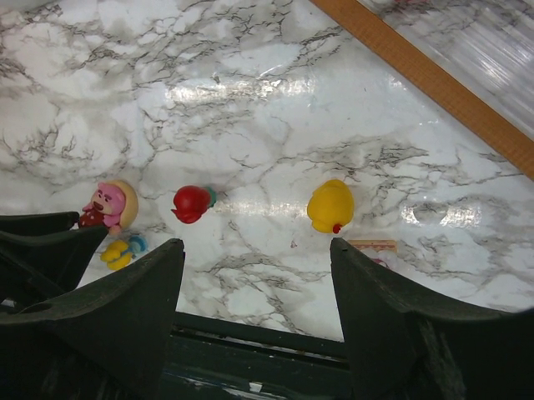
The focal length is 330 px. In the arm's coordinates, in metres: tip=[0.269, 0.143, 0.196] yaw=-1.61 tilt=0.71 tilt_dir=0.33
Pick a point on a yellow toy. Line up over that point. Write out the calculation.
Yellow toy: pixel (330, 206)
Going straight down, the gripper lands at: (319, 181)
Error right in the picture ≈ 0.017 m
Error up in the picture ≈ -0.012 m
Picture right, in the arm's axes = (cos(yaw), sin(yaw)) = (cos(-1.61), sin(-1.61)) = (-0.039, -0.999)
Picture up, in the arm's axes = (-sin(yaw), cos(yaw)) = (0.999, -0.039)
Move = error right · picture right + error up · picture up = 0.017 · (-0.039, -0.999) + (-0.012) · (0.999, -0.039) = (-0.013, -0.017) m
Target = tip + move = (0.269, 0.143) + (-0.013, -0.017) = (0.256, 0.126) m
Distance to move = √((-0.013)² + (-0.017)²) = 0.021 m
Lined up already (within 0.02 m)? 0.021 ≥ 0.02, so no
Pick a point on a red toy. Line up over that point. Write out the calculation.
Red toy: pixel (193, 200)
Going straight down, the gripper lands at: (319, 181)
Error right in the picture ≈ -0.113 m
Error up in the picture ≈ -0.015 m
Picture right, in the arm's axes = (cos(yaw), sin(yaw)) = (cos(-1.61), sin(-1.61)) = (-0.039, -0.999)
Picture up, in the arm's axes = (-sin(yaw), cos(yaw)) = (0.999, -0.039)
Move = error right · picture right + error up · picture up = -0.113 · (-0.039, -0.999) + (-0.015) · (0.999, -0.039) = (-0.011, 0.113) m
Target = tip + move = (0.269, 0.143) + (-0.011, 0.113) = (0.258, 0.256) m
Distance to move = √((-0.011)² + 0.113²) = 0.114 m
Lined up already (within 0.02 m)? 0.114 ≥ 0.02, so no
